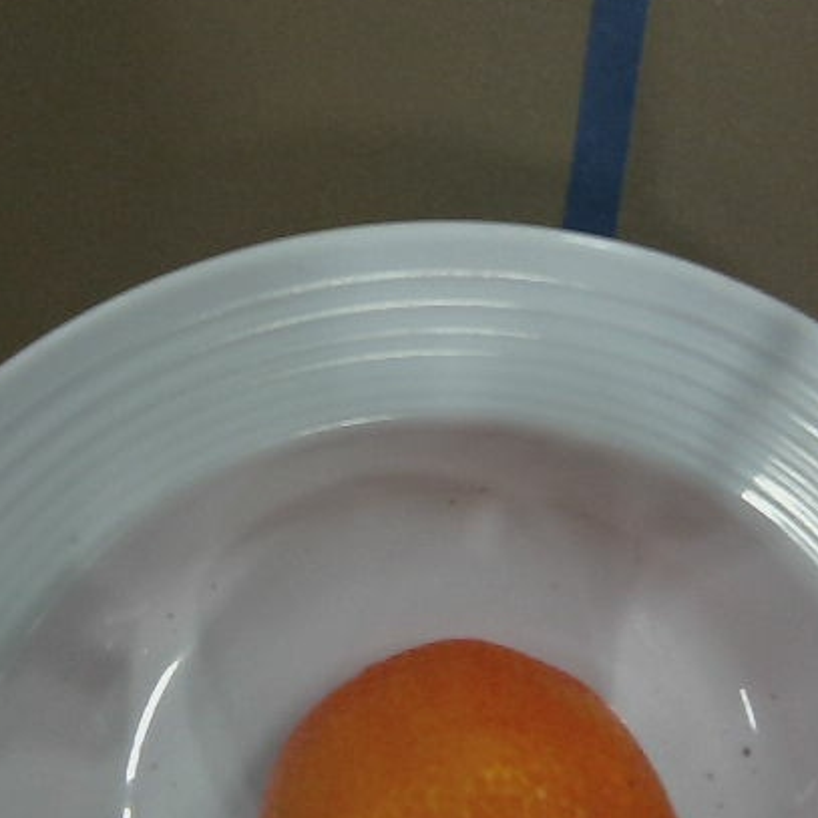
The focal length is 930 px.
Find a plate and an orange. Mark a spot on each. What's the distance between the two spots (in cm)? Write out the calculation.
Plate: at (348, 336), depth ≈ 13.6 cm
Orange: at (477, 748), depth ≈ 13.3 cm
Difference across the image ≈ 6.2 cm
Depth difference = 13.6 - 13.3 = 0.3 cm
Straight-line distance = √(difference across the image² + depth difference²) = √(6.2² + 0.3²) = 6.2 cm
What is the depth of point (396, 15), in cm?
16.6
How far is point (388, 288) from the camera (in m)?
0.13
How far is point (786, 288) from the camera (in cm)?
17.4
